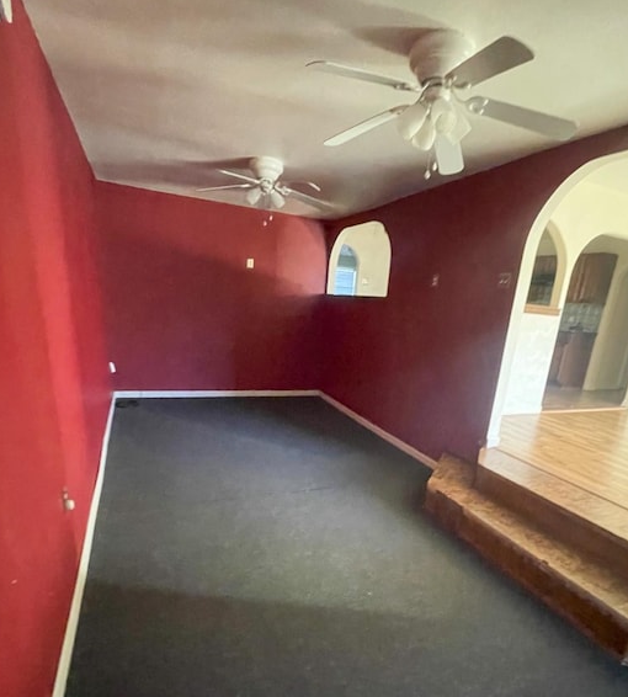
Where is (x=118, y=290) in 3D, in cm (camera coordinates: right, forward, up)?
(-212, 446, 65)

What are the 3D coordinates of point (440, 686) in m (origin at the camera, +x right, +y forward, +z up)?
(0.49, 1.45, -1.28)

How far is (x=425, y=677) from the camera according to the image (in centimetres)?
148

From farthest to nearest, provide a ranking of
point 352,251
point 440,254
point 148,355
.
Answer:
1. point 352,251
2. point 148,355
3. point 440,254

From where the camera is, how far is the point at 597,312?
5.19 m

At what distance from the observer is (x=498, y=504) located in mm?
2402

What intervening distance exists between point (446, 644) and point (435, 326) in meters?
2.28

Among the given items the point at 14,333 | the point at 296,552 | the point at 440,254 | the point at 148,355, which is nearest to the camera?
the point at 14,333

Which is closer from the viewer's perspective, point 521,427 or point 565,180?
point 565,180

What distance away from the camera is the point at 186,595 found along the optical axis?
1.86 meters

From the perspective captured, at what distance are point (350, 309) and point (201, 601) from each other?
3.44m

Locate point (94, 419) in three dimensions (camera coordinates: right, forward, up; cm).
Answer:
(-146, 275, -48)

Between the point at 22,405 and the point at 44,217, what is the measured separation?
2.70ft

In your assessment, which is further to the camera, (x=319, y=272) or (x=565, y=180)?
(x=319, y=272)

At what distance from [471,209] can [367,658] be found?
9.55 ft

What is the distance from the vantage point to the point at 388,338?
3976 mm

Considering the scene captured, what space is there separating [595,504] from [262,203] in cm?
328

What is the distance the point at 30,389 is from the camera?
4.08 ft

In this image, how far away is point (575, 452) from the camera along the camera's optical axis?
290cm

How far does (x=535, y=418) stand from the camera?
150 inches

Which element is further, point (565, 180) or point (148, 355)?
point (148, 355)

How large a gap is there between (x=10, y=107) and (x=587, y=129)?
259cm

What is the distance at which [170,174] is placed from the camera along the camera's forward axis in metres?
3.66
